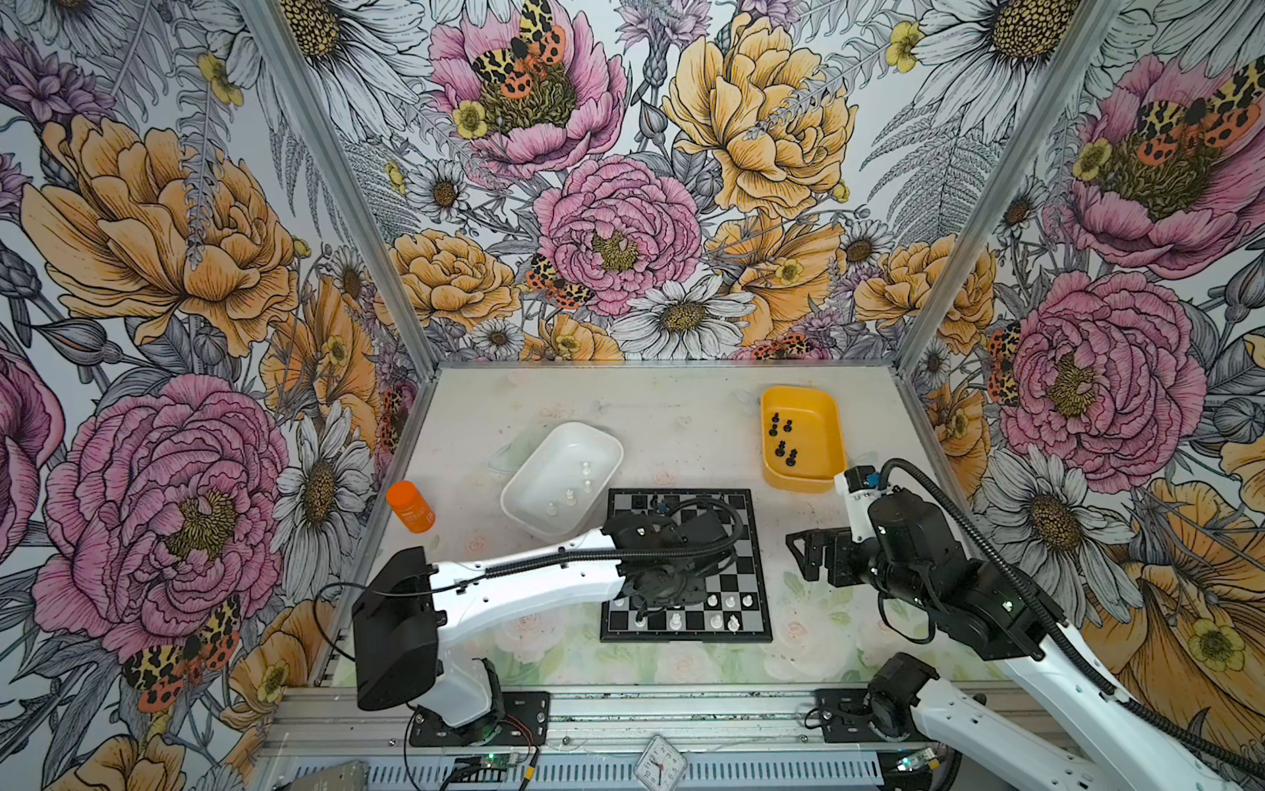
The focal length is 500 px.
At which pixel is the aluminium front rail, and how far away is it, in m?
(747, 719), 0.768 m
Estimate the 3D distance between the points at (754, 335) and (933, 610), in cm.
82.9
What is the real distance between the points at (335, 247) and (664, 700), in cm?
97.5
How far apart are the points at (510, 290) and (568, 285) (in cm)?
13.0
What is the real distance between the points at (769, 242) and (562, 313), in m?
0.488
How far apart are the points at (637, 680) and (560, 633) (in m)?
0.148
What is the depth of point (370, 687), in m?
0.423
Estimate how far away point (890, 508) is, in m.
0.534
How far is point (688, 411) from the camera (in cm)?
115.7
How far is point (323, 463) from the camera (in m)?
0.875
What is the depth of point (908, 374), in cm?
129.0
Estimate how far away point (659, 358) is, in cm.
128.8
